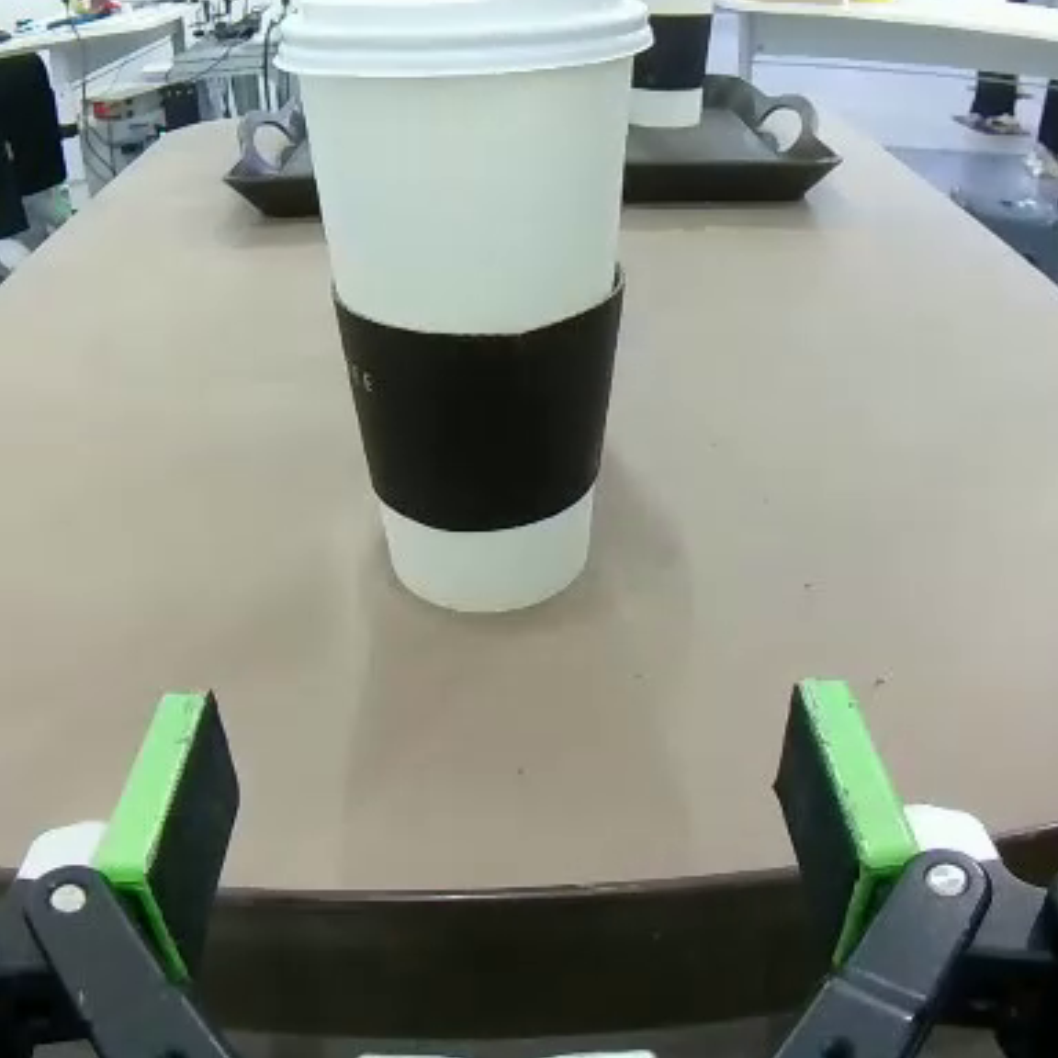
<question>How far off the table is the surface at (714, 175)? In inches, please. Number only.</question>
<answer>0.8</answer>
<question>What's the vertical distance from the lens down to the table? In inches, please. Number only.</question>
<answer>7.4</answer>
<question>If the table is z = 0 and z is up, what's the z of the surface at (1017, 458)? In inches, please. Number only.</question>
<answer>0.0</answer>
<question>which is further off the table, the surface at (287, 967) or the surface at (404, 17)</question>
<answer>surface at (404, 17)</answer>
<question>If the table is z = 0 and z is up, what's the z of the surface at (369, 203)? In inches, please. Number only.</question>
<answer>4.8</answer>
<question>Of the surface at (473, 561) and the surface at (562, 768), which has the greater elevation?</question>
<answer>surface at (473, 561)</answer>
